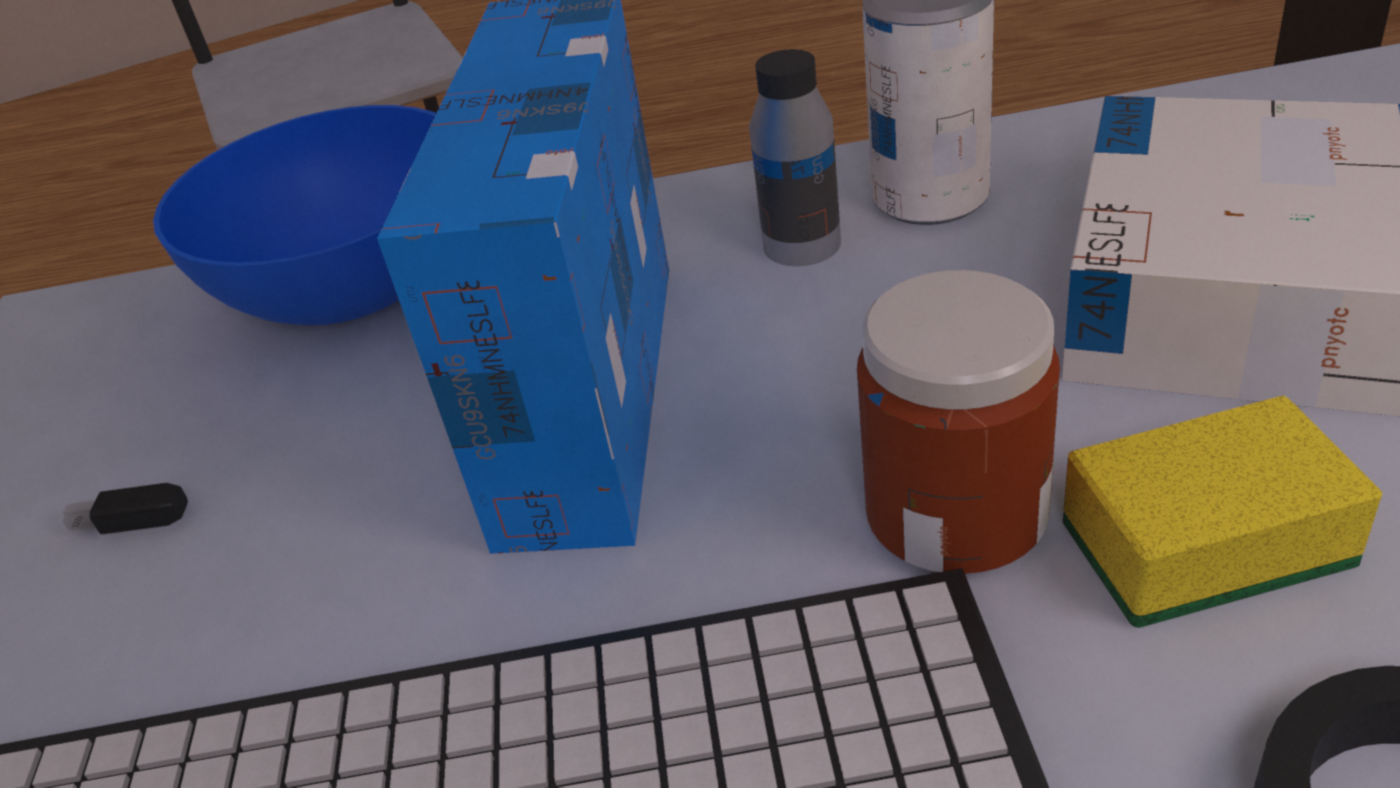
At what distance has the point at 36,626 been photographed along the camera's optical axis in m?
0.516

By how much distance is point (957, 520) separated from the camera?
44.4cm

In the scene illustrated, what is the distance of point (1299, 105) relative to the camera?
0.586m

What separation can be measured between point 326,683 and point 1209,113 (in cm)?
48.8

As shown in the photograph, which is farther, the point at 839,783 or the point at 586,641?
the point at 586,641

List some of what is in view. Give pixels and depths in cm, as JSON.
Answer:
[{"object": "bowl", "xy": [296, 213], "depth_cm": 72.5}, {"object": "jar", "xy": [958, 419], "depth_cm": 41.5}]

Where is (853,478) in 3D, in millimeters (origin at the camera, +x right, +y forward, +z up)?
(67, 518, -37)

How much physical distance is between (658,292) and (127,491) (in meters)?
0.270

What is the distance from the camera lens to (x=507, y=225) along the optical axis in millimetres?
406

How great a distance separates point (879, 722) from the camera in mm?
406

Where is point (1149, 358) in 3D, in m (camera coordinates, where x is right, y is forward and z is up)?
(0.197, 0.525, 0.016)

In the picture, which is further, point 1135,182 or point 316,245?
point 316,245

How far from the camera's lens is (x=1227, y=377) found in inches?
20.39

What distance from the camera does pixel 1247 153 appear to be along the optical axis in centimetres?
55.9

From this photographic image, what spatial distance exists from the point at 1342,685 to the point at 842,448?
0.219 metres

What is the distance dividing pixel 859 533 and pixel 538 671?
143 mm

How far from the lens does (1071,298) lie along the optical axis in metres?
0.518

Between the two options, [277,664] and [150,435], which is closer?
[277,664]
